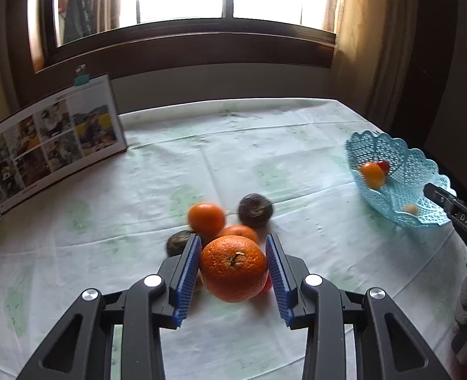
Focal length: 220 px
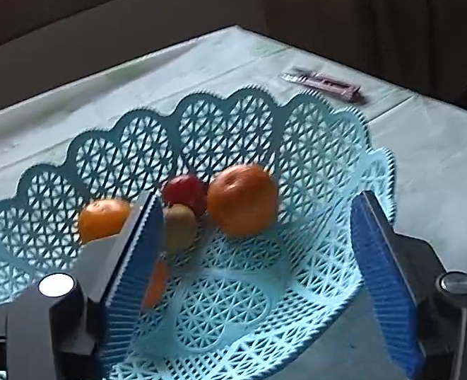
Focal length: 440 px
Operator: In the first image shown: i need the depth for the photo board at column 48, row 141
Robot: Roughly 252 mm.
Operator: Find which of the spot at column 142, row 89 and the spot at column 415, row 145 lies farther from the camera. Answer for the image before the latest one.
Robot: The spot at column 415, row 145.
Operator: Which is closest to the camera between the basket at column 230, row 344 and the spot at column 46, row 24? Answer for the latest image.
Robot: The basket at column 230, row 344.
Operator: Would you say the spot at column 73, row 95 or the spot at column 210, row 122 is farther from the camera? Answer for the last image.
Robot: The spot at column 73, row 95.
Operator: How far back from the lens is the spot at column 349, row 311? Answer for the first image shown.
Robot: Roughly 62 mm.
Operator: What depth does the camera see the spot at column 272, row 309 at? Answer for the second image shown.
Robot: Roughly 202 mm.
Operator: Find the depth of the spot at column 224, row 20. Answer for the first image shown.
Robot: Roughly 639 mm.
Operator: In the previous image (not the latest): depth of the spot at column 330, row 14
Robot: Roughly 708 mm.
